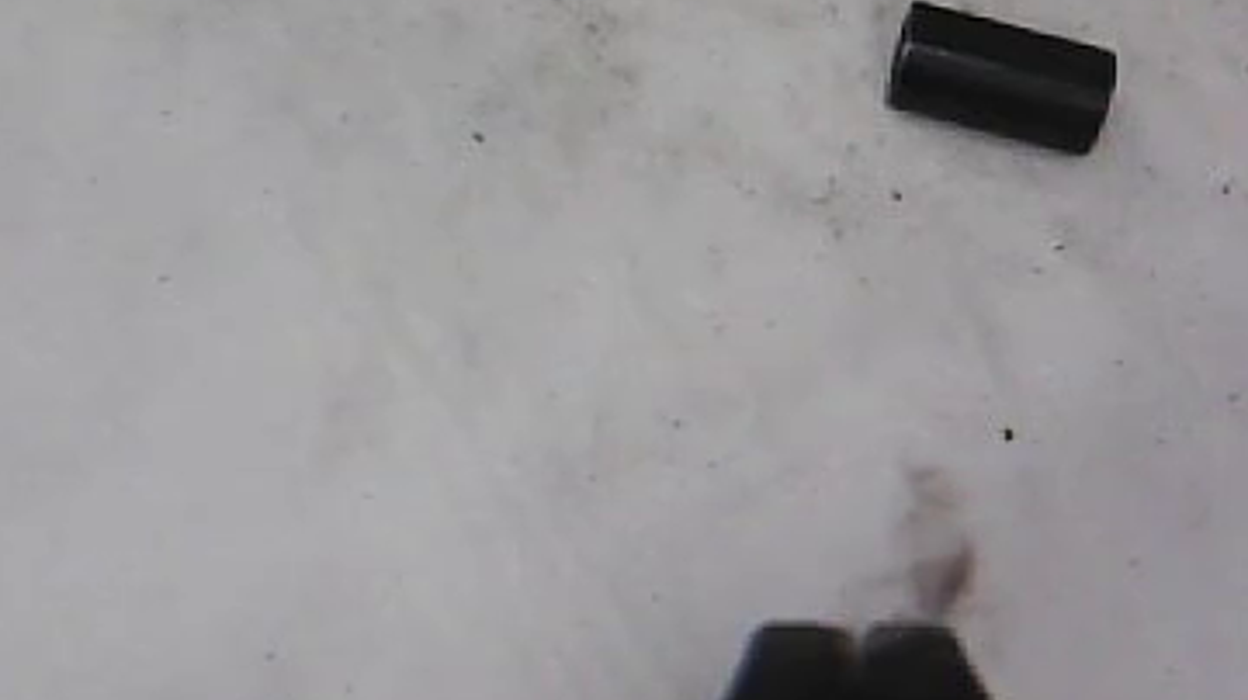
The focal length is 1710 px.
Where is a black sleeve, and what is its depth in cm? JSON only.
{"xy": [1003, 77], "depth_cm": 26.6}
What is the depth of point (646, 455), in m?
0.255
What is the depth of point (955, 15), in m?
0.270
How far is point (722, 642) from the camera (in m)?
0.247
